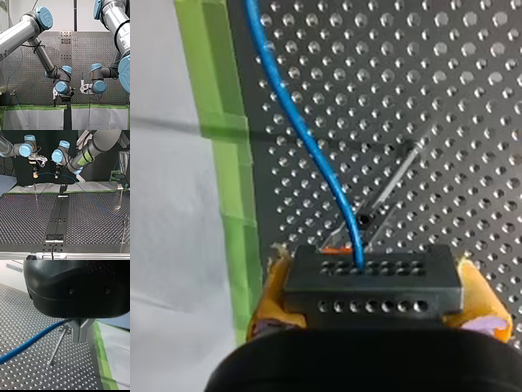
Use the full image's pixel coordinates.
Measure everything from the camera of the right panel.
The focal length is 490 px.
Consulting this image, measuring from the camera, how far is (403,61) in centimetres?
37.3

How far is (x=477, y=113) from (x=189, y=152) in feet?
0.912

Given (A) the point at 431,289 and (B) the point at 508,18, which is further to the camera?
(B) the point at 508,18

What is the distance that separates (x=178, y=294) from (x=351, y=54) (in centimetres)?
37.3

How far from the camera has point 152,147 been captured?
0.510 m

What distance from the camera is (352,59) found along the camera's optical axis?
1.265 ft

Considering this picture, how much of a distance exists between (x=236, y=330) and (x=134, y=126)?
0.252 metres

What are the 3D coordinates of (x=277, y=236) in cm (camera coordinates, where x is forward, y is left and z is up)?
(49.1, 4.8, -4.0)

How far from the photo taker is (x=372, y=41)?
0.372 meters

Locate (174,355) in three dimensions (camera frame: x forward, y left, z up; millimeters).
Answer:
(660, 198, -209)

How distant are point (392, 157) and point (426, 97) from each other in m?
0.058

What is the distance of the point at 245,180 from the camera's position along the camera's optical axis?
1.568 ft

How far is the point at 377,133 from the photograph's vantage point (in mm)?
403

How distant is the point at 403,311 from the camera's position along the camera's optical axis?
0.109 metres

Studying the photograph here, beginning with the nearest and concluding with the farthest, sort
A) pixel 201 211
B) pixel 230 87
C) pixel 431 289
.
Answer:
pixel 431 289 < pixel 230 87 < pixel 201 211

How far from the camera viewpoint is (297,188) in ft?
1.497

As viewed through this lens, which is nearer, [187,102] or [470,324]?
[470,324]
